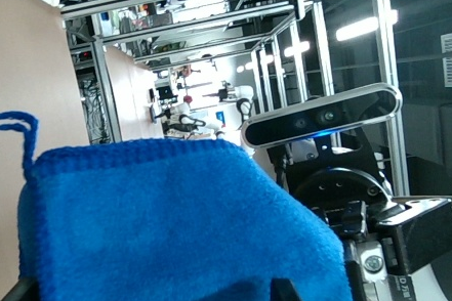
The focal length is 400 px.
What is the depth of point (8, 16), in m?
1.02
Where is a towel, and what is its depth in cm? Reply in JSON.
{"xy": [154, 241], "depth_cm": 16.6}
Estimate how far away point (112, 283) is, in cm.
15.6
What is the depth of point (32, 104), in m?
1.06
